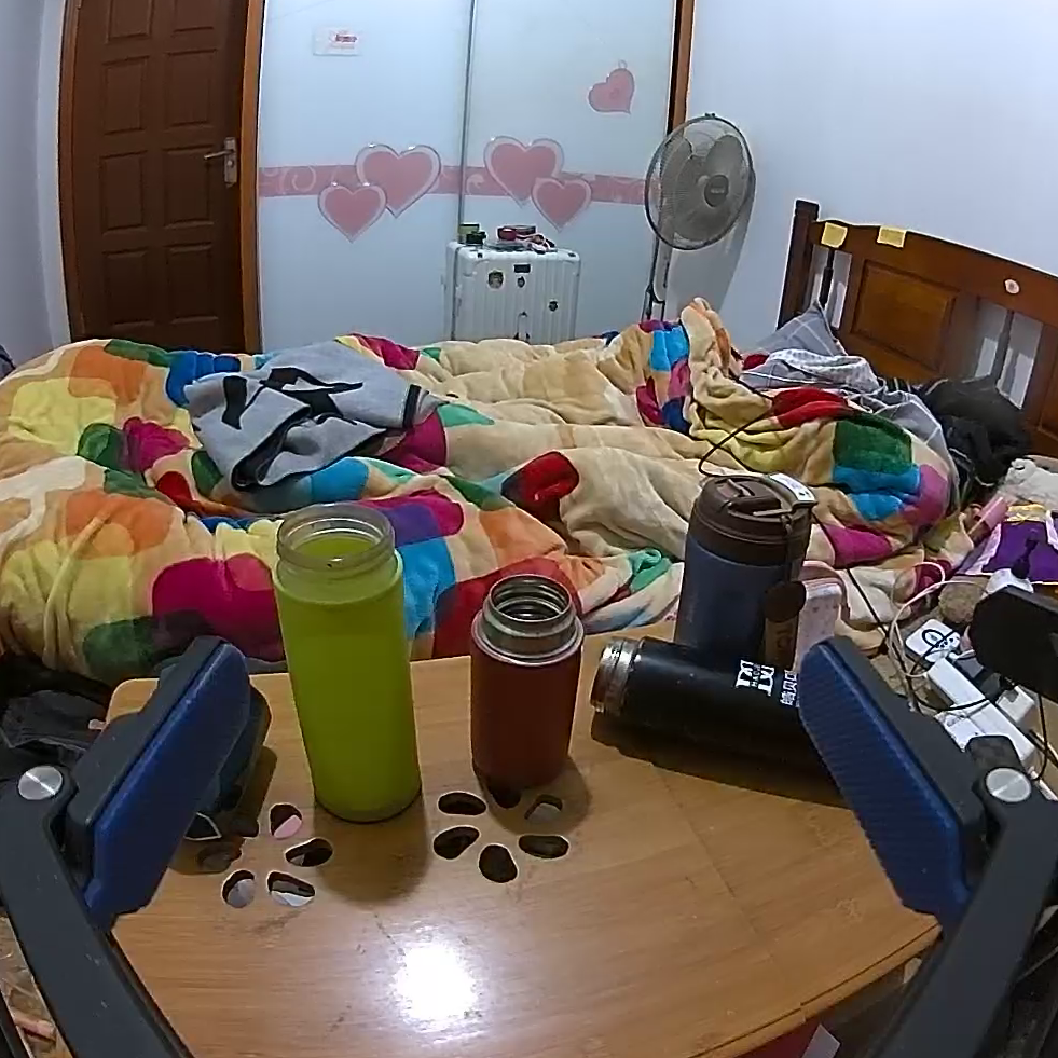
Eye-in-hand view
> What's the depth of the black flask @ column 697, row 695 in this frame?
[A] 73.7 centimetres
[B] 19.8 centimetres
[C] 10.3 centimetres
[D] 38.2 centimetres
[D]
> Measure how far the colourful quilt @ column 416, row 491 and the red-brown cup @ column 524, row 678 are from each other.
[A] 71.0 centimetres
[B] 47.8 centimetres
[C] 105.5 centimetres
[B]
> What's the distance to the small bamboo table @ column 482, row 965 from the camera position?
[A] 25.5 centimetres
[B] 12.6 centimetres
[A]
> Identify whichever of the dark blue lidded tumbler @ column 741, row 565 and the red-brown cup @ column 524, row 678 lies farther from the camera.
[A] the dark blue lidded tumbler
[B] the red-brown cup
[A]
> Tell me the width of the red-brown cup @ column 524, row 678 in the real world.
[A] 60.4 centimetres
[B] 5.8 centimetres
[C] 12.7 centimetres
[D] 27.7 centimetres
[B]
> Depth estimate for the lime-green cup @ column 347, row 662, please.
[A] 19.3 centimetres
[B] 28.8 centimetres
[C] 42.9 centimetres
[B]
